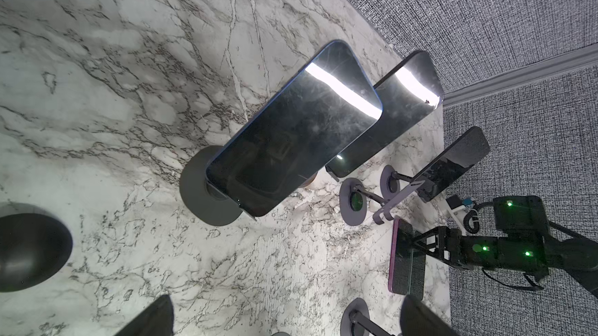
Where do I need to move, side to side and up and down, to be pointing at the phone located at <324, 108>? (in centimeters)
3.2cm right, 5.3cm up
How far must I translate sideways so my jaws align with the black spoon located at <14, 252>? (in centimeters)
17.5cm left
Report the depth value at the black spoon located at <14, 252>. (in centimeters)
approx. 15.0cm
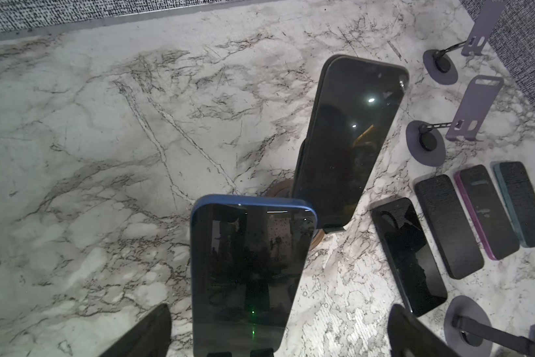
Where do I need to move, side to side and up and down, to be pointing at the blue-edged phone located at <250, 234>? (in centimeters)
1.4cm left, 1.4cm up
How far must I translate sideways so my jaws align with the dark phone stand located at <424, 140>? (in centimeters)
25.3cm right
Report the depth value at the dark phone stand located at <424, 140>. (in centimeters)
approx. 37.3cm
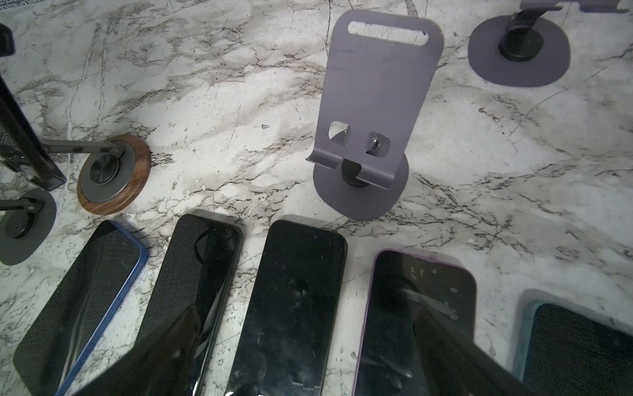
How far must I translate sideways so my jaws align with the black phone located at <205, 244>? (in centimeters)
10.0cm left
Report the depth value at the black phone located at <205, 244>. (in centimeters)
approx. 21.3cm
